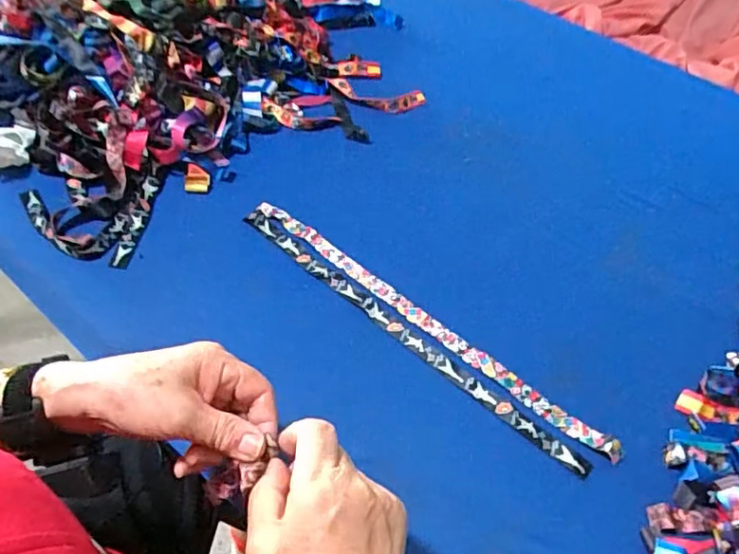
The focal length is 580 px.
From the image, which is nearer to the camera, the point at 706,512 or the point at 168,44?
the point at 706,512

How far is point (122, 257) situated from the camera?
1.983 feet

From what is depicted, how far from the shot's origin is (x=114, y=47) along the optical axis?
2.304 feet

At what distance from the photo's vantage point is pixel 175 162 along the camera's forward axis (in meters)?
0.685

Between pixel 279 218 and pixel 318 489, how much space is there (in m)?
0.395

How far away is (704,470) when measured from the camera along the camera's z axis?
50.8cm

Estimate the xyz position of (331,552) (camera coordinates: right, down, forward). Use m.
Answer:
(-0.021, 0.152, 0.320)

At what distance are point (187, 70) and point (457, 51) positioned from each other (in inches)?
19.82

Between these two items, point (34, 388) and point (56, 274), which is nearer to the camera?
point (34, 388)

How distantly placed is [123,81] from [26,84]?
10.6cm

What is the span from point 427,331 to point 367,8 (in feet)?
2.175

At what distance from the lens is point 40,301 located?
626 mm

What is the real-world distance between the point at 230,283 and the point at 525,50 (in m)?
0.726

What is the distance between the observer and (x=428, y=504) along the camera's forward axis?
0.478 m

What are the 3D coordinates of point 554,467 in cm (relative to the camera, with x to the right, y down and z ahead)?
(16.3, 16.8, 51.3)

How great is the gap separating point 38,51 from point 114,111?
11.1 cm

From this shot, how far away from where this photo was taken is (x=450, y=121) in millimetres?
876

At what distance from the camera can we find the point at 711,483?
495 millimetres

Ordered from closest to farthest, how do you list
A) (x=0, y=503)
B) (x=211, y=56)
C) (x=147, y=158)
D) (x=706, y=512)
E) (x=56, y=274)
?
(x=0, y=503) < (x=706, y=512) < (x=56, y=274) < (x=147, y=158) < (x=211, y=56)

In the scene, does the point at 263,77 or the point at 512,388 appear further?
the point at 263,77

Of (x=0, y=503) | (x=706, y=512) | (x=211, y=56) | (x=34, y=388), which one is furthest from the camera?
(x=211, y=56)

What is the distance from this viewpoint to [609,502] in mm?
493

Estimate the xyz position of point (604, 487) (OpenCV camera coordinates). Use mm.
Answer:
(204, 182, 502)
